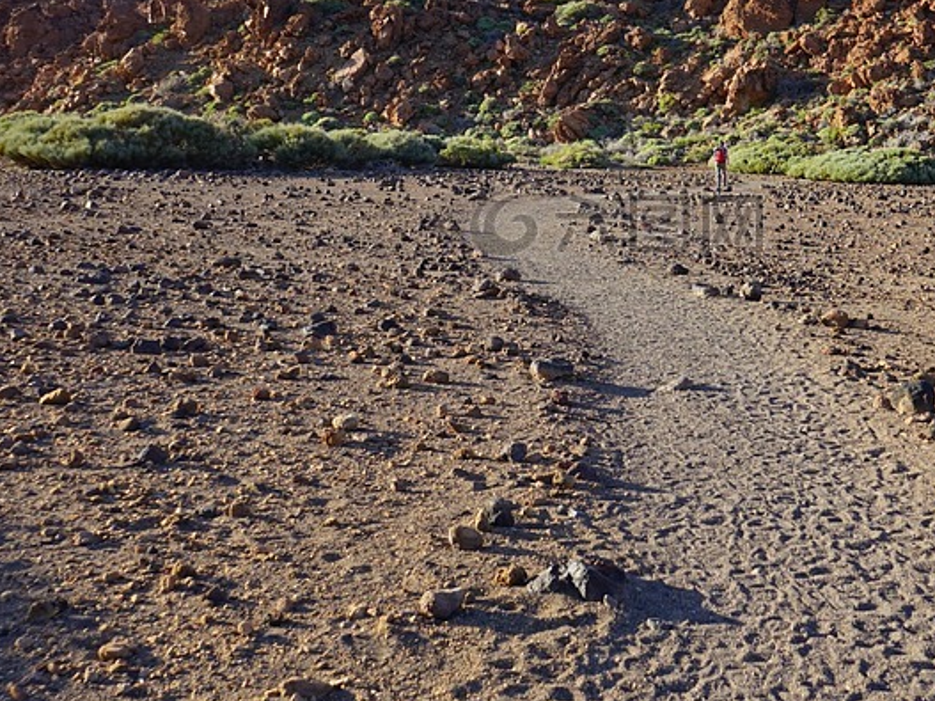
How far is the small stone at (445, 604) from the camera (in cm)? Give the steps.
Opposite edges: (418, 604), (465, 604)
Real span ≈ 16.0 cm
Span in pixels = 465 − 418 = 47 px
Focal length ≈ 1110 px
Depth = focal length × real span ÷ span in pixels = 1110 × 16.0 ÷ 47 = 377.9 cm
